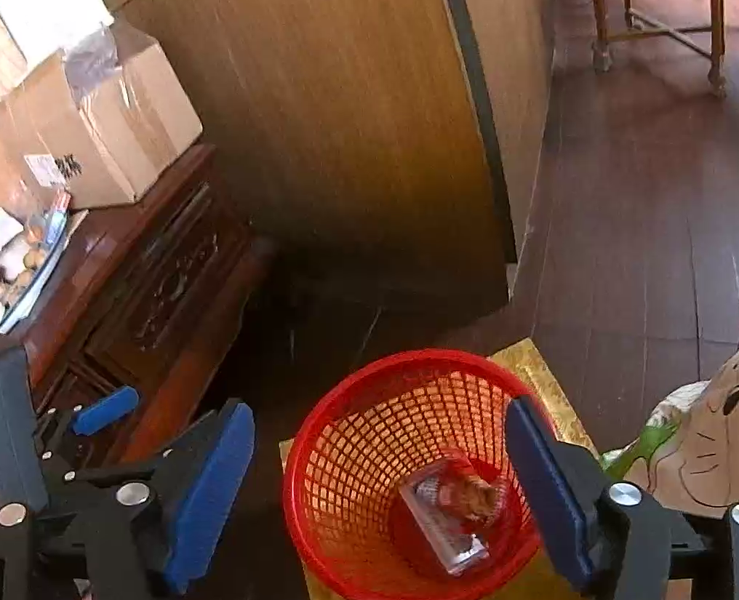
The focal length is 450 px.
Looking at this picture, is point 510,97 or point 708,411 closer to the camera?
point 708,411

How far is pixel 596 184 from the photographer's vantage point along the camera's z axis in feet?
2.945

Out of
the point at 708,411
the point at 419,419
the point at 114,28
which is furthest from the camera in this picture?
the point at 114,28

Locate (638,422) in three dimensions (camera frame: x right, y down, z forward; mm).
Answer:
(404, 187, 571)

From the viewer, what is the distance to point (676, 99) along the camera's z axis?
3.243 ft

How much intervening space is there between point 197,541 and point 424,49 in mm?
533

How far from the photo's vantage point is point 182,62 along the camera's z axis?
23.41 inches

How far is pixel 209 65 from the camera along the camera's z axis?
586 mm

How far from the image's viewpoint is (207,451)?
8.7cm

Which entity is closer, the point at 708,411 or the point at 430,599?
the point at 708,411

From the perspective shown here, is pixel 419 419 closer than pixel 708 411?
No

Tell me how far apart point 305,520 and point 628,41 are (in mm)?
1815

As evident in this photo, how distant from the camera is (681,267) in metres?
0.694

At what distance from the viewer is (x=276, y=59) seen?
0.545m

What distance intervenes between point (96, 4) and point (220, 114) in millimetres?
315

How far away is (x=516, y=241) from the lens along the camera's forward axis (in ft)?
2.308

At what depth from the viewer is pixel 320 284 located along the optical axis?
96.1 centimetres

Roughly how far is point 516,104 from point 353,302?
0.497 metres

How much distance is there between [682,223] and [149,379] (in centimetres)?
101.2

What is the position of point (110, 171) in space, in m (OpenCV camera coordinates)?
(-0.371, -0.181, 0.543)

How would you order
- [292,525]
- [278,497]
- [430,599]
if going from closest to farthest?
[430,599], [292,525], [278,497]

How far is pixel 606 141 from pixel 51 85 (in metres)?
1.172

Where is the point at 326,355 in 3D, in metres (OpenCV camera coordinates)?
(-0.082, 0.106, 0.854)
